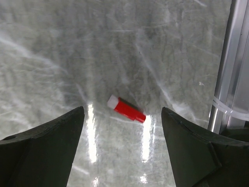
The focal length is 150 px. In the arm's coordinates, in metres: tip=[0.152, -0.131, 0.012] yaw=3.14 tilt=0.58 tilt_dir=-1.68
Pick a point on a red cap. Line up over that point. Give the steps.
Red cap: at (126, 109)
Spot straight below the gripper: (121, 111)
Offset right in the image ≈ 0.004 m
Offset up in the image ≈ 0.003 m
Image right, in the arm's axes = (cos(yaw), sin(yaw)) = (cos(3.14), sin(3.14)) = (-1.000, 0.002)
Image up, in the arm's axes = (-sin(yaw), cos(yaw)) = (-0.002, -1.000)
Move = offset right × image right + offset up × image up = 0.004 × (-1.000, 0.002) + 0.003 × (-0.002, -1.000) = (-0.004, -0.003) m
Target = tip + move = (0.152, -0.131) + (-0.004, -0.003) = (0.148, -0.134) m
Length of the move = √((-0.004)² + (-0.003)²) = 0.005 m
Lined up before the move (within 0.02 m)? 0.005 < 0.02, so yes
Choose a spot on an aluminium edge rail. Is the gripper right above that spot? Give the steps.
Aluminium edge rail: at (229, 66)
Spot straight below the gripper: (121, 111)
Offset right in the image ≈ 0.110 m
Offset up in the image ≈ 0.041 m
Image right, in the arm's axes = (cos(yaw), sin(yaw)) = (cos(3.14), sin(3.14)) = (-1.000, 0.002)
Image up, in the arm's axes = (-sin(yaw), cos(yaw)) = (-0.002, -1.000)
Move = offset right × image right + offset up × image up = 0.110 × (-1.000, 0.002) + 0.041 × (-0.002, -1.000) = (-0.110, -0.041) m
Target = tip + move = (0.152, -0.131) + (-0.110, -0.041) = (0.042, -0.172) m
Length of the move = √((-0.110)² + (-0.041)²) = 0.117 m
Lined up (within 0.02 m)? 0.117 ≥ 0.02, so no
